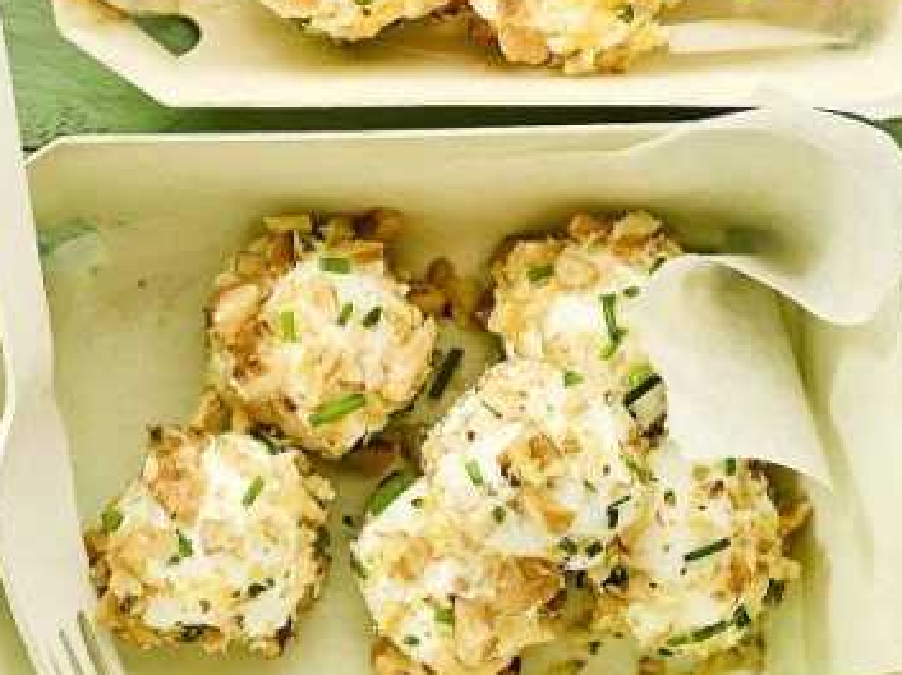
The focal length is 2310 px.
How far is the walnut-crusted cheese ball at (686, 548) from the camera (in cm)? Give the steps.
Opposite edges: (744, 460), (654, 674)
True size ≈ 3.7 cm
Size in pixels = √((744 - 654)² + (674 - 460)²) = 232 px
Distance = focal length · true size / size in pixels = 2310 · 3.7 / 232 = 36.8 cm
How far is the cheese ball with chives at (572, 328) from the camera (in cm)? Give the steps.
Opposite edges: (645, 211), (645, 428)
True size ≈ 3.4 cm
Size in pixels = 428 - 211 = 217 px
Distance = focal length · true size / size in pixels = 2310 · 3.4 / 217 = 36.2 cm
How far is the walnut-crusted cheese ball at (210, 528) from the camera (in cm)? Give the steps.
Opposite edges: (86, 542), (330, 542)
True size ≈ 3.8 cm
Size in pixels = 330 - 86 = 244 px
Distance = focal length · true size / size in pixels = 2310 · 3.8 / 244 = 36.0 cm
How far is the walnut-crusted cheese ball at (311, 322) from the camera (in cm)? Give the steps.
Opposite edges: (328, 216), (329, 461)
True size ≈ 3.9 cm
Size in pixels = √((329 - 328)² + (461 - 216)²) = 245 px
Distance = focal length · true size / size in pixels = 2310 · 3.9 / 245 = 36.8 cm
